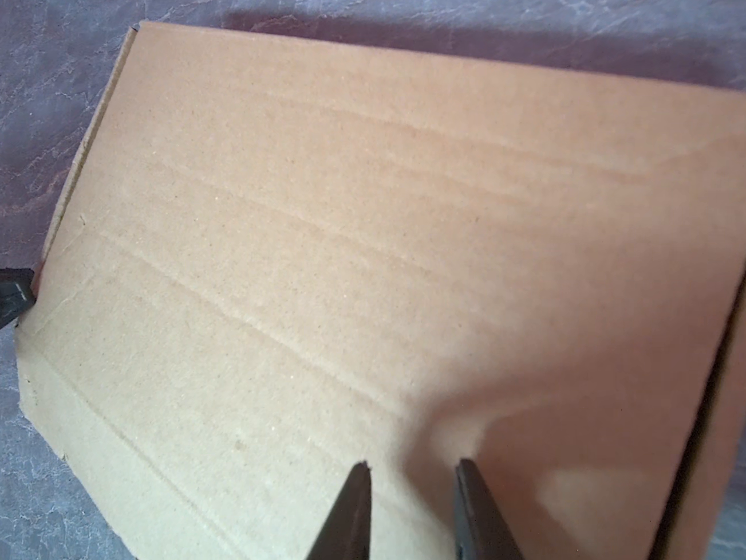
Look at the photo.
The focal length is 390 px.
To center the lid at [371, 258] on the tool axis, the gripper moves 1.2 cm left and 3.7 cm up.
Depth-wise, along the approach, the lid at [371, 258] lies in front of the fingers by 4.5 cm.
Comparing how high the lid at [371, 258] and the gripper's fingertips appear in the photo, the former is higher.
